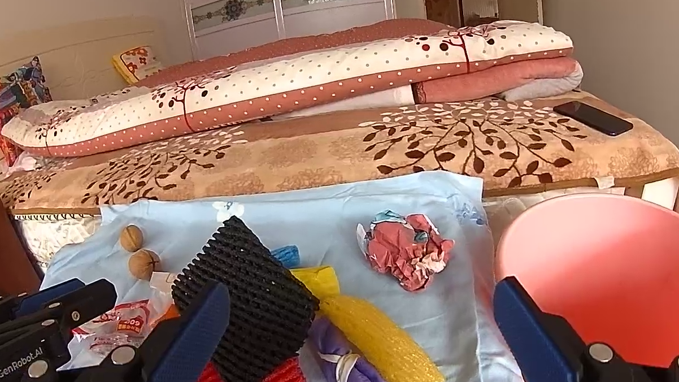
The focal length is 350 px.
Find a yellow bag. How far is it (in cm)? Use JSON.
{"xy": [380, 339], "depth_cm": 18.3}
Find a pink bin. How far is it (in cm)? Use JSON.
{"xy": [634, 276], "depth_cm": 27.6}
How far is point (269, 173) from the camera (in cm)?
51.2
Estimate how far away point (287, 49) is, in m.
1.54
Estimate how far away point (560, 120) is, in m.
0.53
